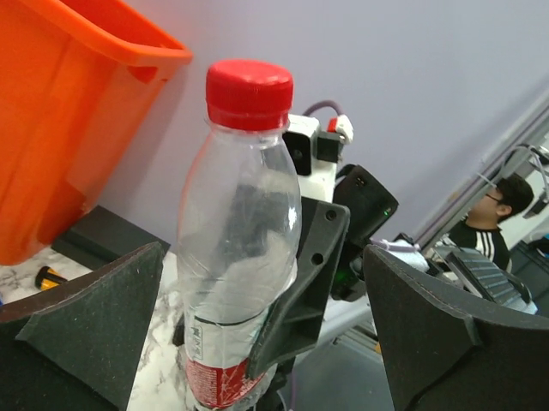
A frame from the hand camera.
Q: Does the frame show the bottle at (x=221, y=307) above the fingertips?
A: no
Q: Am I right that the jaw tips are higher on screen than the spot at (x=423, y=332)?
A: yes
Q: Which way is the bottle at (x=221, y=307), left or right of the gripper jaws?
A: left
